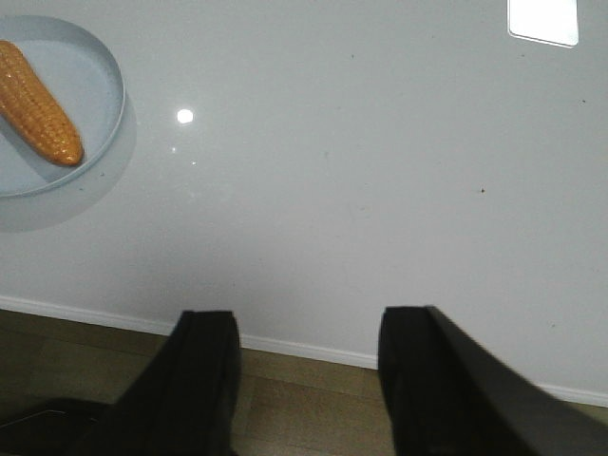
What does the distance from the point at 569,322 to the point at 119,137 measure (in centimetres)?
42.4

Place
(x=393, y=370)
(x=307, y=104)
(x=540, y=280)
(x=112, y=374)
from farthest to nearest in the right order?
(x=112, y=374) > (x=307, y=104) > (x=540, y=280) > (x=393, y=370)

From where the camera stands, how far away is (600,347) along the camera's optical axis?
0.396 meters

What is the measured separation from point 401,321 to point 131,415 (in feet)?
0.191

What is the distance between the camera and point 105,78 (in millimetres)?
443

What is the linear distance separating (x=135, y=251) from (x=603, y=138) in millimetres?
460

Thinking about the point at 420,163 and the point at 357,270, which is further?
the point at 420,163

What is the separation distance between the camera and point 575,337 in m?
0.396

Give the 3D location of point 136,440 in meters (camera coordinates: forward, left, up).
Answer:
(0.073, 0.025, -0.034)

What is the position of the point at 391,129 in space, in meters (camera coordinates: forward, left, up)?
(0.452, -0.088, 0.084)

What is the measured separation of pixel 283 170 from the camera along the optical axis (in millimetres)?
426

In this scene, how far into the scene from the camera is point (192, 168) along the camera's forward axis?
0.419m

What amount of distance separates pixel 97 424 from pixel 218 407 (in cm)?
2.0

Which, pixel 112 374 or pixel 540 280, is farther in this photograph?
pixel 112 374

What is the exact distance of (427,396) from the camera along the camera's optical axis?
8.5 centimetres

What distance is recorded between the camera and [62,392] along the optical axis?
3.322 feet

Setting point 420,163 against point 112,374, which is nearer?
point 420,163

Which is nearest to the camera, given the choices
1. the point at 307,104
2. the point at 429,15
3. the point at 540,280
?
the point at 540,280

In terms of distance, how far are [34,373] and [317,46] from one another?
95.3 cm

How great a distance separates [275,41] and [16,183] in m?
0.274

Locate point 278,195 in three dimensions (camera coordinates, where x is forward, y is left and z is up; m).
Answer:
(0.417, 0.020, 0.019)

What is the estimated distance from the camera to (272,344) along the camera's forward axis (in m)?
0.372

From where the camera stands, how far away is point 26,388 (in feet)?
3.310
